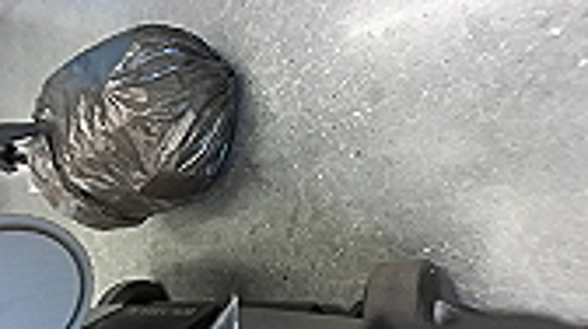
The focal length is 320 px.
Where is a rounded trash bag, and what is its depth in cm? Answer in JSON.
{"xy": [145, 127], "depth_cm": 40.4}
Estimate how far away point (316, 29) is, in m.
0.435
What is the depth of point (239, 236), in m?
0.552
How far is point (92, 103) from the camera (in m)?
0.401
